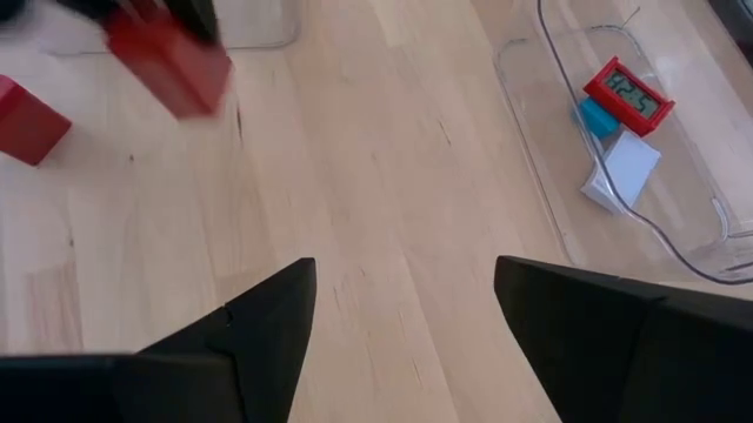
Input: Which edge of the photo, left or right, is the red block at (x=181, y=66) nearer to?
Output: left
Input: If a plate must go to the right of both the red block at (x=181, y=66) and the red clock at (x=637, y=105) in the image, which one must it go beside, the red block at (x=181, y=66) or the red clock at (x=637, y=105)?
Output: the red clock
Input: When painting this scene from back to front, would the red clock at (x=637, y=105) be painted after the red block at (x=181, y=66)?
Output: no
